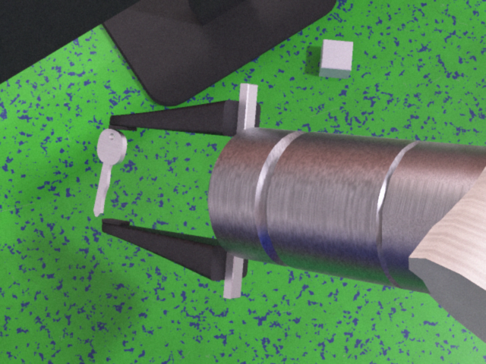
The key at (110, 156) is how far from the block at (336, 58)? A rough figure will do.
426 mm.
The spot at pixel (221, 63) is how far from the spot at pixel (436, 116)? A rough figure will do.
218 mm.
The spot at pixel (78, 332) is how far from the spot at pixel (159, 141)? A rough figure will do.
200 mm.
The spot at pixel (364, 128) is how far from the spot at pixel (151, 34)? A rough figure will do.
230 mm.
How much greater is the camera distance to the block at (336, 58) than to the key at (110, 156)? A rough figure will do.
377 mm.
what depth is the spot at pixel (364, 128) at
A rough figure will do.
1003 mm.
If I'm looking through this camera, how far away is the spot at pixel (386, 114)? A rough figure will do.
1006 mm.
